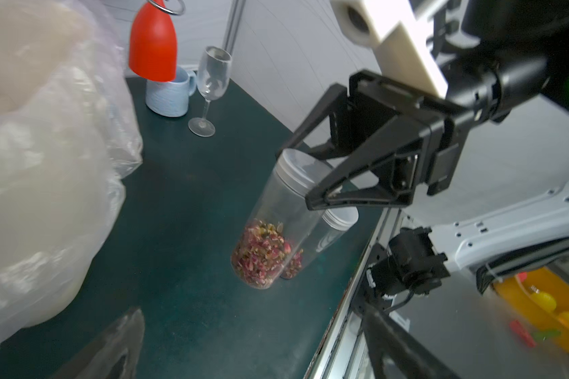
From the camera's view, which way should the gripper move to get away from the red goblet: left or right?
Right.

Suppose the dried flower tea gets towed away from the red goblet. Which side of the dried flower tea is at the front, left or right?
Right.

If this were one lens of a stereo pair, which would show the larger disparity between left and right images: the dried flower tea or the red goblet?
The dried flower tea.

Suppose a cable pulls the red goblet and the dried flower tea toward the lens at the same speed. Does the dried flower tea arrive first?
Yes.

